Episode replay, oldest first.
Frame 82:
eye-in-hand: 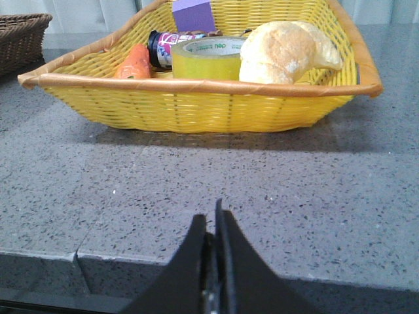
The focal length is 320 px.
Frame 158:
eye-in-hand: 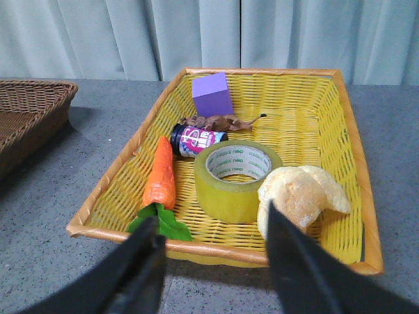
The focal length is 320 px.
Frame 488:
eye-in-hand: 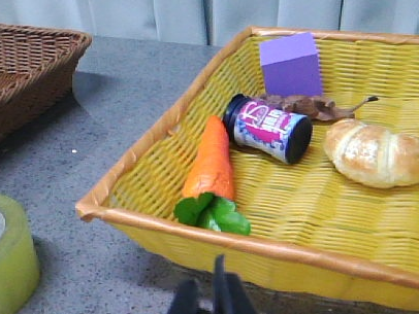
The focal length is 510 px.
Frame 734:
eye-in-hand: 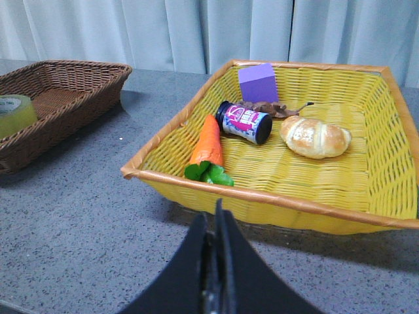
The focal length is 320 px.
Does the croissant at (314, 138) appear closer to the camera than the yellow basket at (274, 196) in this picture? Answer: no
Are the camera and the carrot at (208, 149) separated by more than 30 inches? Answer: no
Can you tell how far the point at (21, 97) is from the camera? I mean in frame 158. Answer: I'd estimate 25.3 inches.
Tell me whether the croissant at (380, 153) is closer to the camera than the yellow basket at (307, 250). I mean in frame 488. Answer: no
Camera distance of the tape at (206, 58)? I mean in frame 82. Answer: 12.7 inches or so.
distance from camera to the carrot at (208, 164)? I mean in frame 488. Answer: Around 16.4 inches.
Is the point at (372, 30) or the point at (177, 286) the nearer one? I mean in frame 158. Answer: The point at (177, 286) is closest.
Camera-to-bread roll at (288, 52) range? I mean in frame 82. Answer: I'd estimate 11.0 inches.
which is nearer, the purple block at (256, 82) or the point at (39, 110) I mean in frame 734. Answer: The purple block at (256, 82) sits closer.
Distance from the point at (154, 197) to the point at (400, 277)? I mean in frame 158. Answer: roughly 10.7 inches
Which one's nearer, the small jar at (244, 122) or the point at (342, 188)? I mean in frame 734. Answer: The point at (342, 188) is nearer.
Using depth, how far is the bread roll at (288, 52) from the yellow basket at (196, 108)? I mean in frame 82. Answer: Close to 3.6 inches.
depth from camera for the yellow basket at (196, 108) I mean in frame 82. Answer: About 11.0 inches from the camera.
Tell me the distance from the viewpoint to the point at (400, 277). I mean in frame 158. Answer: Maybe 12.8 inches.
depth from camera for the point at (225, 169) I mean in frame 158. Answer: It's about 17.8 inches away.
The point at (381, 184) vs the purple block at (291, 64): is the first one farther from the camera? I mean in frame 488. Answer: no
